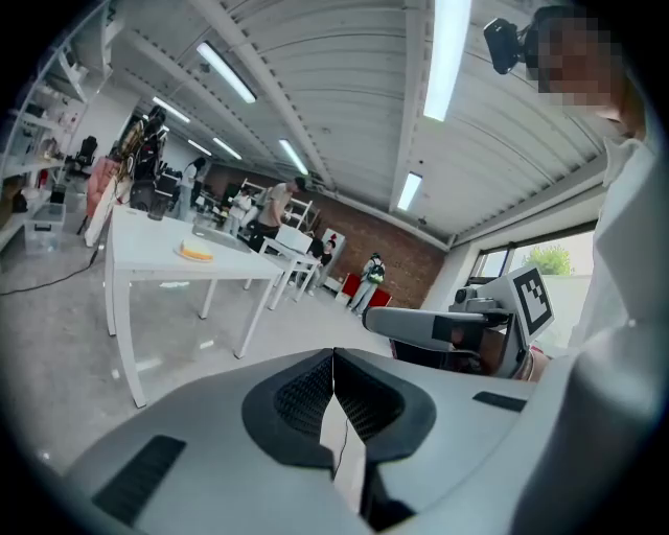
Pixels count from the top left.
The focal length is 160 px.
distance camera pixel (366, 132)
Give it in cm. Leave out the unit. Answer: 200.4
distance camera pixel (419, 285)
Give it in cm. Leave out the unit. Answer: 410.6
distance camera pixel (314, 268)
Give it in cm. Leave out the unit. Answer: 260.2
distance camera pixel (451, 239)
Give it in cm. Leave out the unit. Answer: 352.7
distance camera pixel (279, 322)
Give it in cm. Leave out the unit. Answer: 182.0
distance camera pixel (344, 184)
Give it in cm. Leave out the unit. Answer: 428.3
